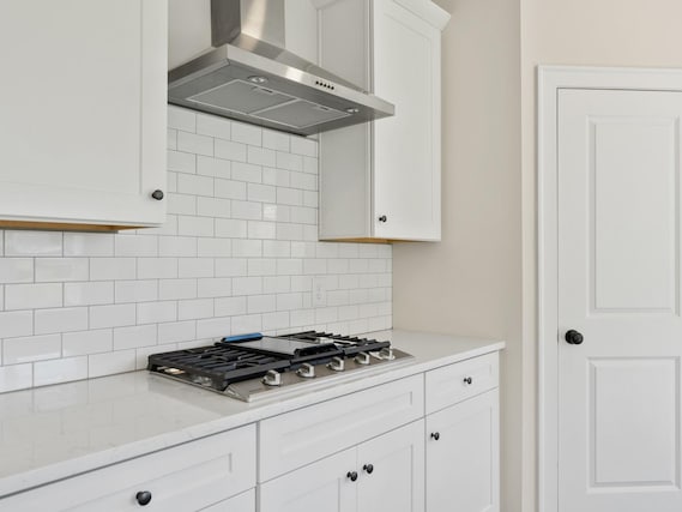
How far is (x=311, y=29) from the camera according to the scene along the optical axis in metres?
2.40

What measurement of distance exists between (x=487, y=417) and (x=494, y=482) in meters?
0.32

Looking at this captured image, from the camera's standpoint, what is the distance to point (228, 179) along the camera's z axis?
6.78ft

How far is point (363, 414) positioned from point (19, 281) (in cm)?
109

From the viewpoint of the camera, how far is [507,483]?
246cm

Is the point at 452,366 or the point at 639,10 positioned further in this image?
the point at 639,10

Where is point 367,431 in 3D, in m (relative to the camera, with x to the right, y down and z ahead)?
(0.08, 0.56, 1.67)

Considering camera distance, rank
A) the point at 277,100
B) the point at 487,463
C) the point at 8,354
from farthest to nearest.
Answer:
1. the point at 487,463
2. the point at 277,100
3. the point at 8,354

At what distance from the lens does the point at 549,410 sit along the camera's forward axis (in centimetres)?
248

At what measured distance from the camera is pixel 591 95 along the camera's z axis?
2486 millimetres

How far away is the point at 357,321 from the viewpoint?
8.74ft

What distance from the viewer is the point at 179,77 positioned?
1687mm

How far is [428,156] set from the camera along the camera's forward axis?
2571 mm

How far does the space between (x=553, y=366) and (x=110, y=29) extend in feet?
7.37

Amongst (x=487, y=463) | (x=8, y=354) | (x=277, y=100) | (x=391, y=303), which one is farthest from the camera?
(x=391, y=303)

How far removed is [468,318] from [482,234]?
42cm

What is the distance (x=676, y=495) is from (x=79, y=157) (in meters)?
2.89

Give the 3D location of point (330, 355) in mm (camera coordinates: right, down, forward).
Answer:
(-36, 336, 1774)

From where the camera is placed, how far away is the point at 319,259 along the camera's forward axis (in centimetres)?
246

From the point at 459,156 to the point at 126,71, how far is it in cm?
168

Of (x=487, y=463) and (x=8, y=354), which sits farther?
(x=487, y=463)

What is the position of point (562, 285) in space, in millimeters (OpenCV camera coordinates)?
(1061, 143, 2481)
